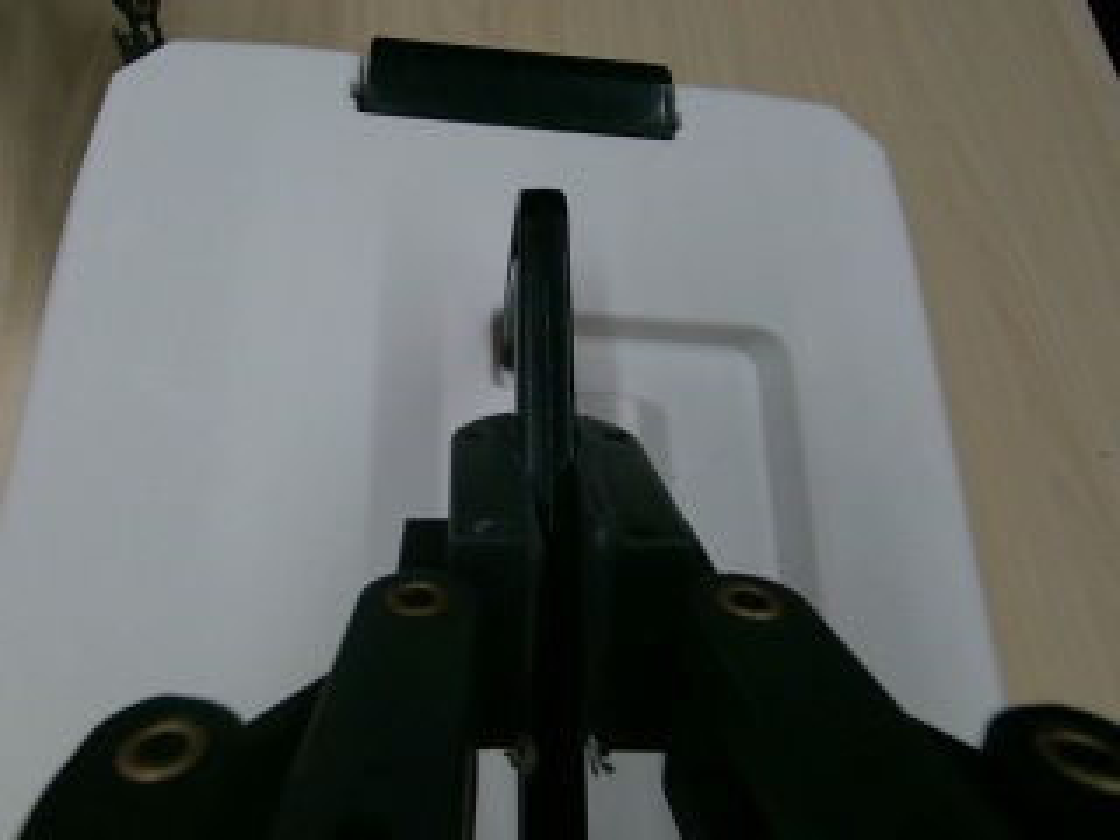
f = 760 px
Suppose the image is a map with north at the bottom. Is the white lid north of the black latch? yes
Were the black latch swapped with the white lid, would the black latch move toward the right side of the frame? no
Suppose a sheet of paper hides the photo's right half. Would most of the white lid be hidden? no
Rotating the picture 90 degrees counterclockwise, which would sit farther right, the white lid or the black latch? the white lid
